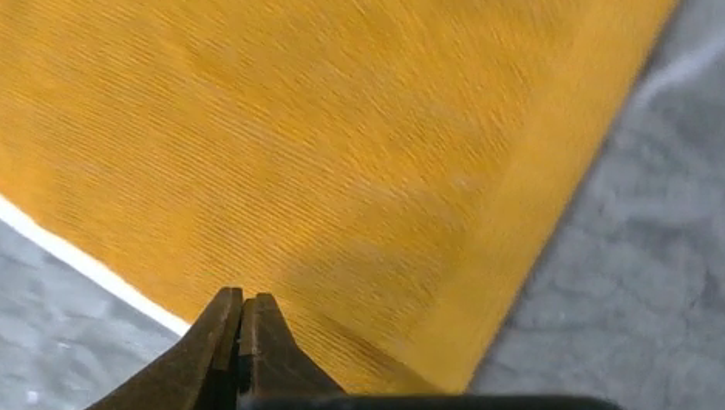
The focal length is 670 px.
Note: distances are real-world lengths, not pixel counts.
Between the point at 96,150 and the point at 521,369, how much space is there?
0.397 ft

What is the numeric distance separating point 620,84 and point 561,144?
0.049 ft

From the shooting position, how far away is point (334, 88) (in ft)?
0.498

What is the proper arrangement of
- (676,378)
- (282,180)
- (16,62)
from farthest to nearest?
(16,62), (282,180), (676,378)

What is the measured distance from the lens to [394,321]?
0.156 m

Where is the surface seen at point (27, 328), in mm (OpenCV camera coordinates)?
(-106, 39, 198)

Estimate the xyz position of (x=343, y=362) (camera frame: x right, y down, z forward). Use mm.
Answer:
(-5, 38, 162)

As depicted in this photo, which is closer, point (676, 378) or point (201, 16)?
point (676, 378)

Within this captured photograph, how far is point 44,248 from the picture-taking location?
190 millimetres

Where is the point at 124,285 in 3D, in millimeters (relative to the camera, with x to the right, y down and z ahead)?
(-67, 23, 182)

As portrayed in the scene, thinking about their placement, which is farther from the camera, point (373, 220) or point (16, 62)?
point (16, 62)

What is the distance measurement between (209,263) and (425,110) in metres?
0.068

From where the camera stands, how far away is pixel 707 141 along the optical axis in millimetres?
131

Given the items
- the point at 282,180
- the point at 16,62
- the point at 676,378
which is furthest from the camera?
the point at 16,62

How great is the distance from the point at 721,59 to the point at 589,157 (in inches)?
1.07

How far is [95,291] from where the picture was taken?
7.35 inches

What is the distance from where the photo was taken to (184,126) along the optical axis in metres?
0.166

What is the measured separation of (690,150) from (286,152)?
8.2 centimetres

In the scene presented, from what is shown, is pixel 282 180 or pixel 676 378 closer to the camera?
pixel 676 378

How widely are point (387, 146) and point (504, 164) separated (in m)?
0.025

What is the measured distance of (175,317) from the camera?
0.582 ft

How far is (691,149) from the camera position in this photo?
0.132 meters

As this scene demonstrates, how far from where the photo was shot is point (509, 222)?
145mm
